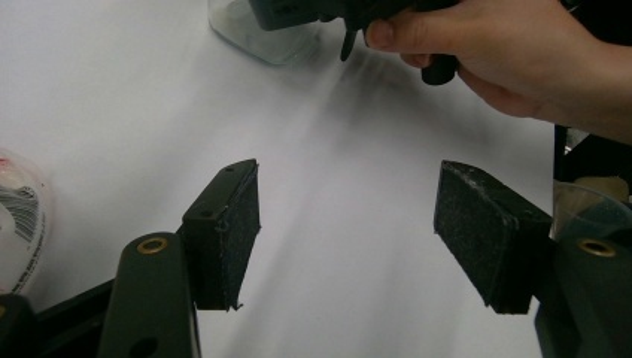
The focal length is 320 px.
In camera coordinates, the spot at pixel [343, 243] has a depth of 0.190 m.
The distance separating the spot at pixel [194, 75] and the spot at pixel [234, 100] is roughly 0.032 m.
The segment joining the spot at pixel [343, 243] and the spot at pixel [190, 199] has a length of 0.091 m.
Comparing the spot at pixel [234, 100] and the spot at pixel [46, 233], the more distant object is the spot at pixel [234, 100].
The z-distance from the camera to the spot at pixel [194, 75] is 0.216 m.
